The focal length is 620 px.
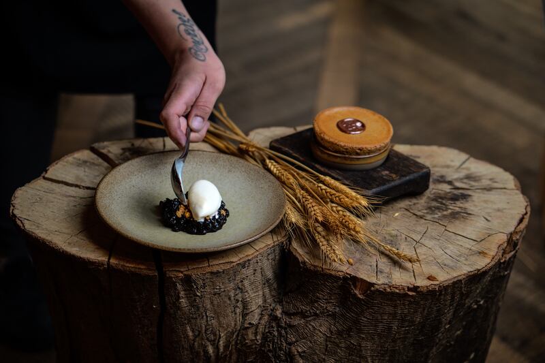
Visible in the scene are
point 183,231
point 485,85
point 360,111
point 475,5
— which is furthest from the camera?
point 475,5

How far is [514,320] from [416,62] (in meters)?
1.85

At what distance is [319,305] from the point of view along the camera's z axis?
1.18 meters

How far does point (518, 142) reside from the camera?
2752mm

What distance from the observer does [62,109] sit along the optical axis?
9.78 ft

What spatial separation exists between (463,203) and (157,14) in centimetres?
83

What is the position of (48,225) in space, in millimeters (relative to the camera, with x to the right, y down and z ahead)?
(-430, 85, 1183)

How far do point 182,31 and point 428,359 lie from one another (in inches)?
36.3

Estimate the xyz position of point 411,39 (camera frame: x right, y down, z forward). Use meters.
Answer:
(0.82, -0.84, 3.64)

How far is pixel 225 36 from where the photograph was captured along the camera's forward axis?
3551 millimetres

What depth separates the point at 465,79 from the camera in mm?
3252

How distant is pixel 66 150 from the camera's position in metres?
2.60

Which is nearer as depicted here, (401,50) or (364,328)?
(364,328)

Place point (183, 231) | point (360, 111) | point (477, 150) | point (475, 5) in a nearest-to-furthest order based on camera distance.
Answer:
1. point (183, 231)
2. point (360, 111)
3. point (477, 150)
4. point (475, 5)

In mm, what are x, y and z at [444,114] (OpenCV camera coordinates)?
(825, -320, 2959)

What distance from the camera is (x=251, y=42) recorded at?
11.6 feet

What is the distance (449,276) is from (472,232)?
151 mm

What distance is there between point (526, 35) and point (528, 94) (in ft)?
2.37

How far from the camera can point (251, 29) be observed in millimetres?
3674

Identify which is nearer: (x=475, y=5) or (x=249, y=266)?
(x=249, y=266)

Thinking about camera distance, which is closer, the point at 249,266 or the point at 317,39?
the point at 249,266

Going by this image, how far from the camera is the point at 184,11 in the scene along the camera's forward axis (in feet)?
5.00

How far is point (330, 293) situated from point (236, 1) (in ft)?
10.5
